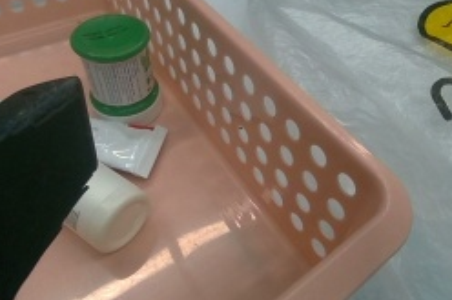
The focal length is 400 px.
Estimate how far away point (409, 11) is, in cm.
34.5
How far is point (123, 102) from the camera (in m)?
0.218
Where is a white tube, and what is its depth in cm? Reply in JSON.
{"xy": [128, 146], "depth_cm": 21.2}
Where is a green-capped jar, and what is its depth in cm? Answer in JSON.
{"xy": [110, 37], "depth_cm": 20.5}
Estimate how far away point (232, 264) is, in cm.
18.3
